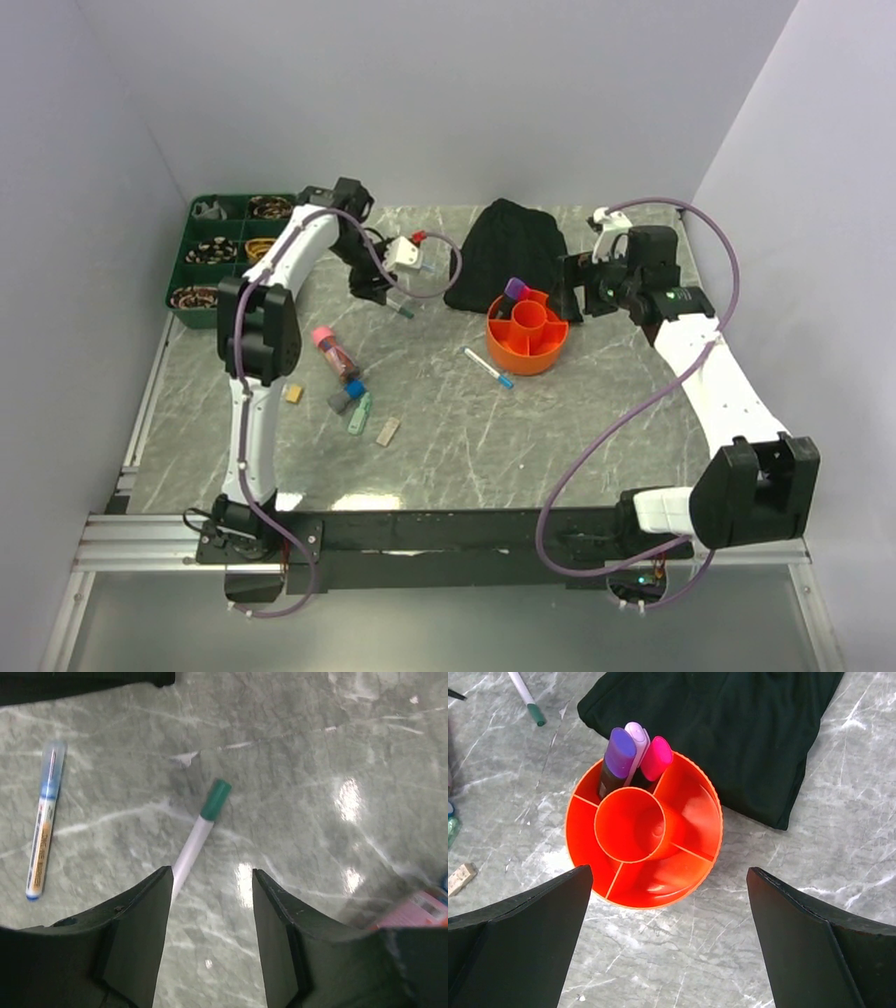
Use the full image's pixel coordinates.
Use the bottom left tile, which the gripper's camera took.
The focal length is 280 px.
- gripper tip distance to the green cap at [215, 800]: 6.9 centimeters
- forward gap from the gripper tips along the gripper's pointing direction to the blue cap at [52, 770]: 9.2 centimeters
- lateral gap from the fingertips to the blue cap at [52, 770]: left: 12.7 centimeters
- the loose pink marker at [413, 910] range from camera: 18.2 centimeters
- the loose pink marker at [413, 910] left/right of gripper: right
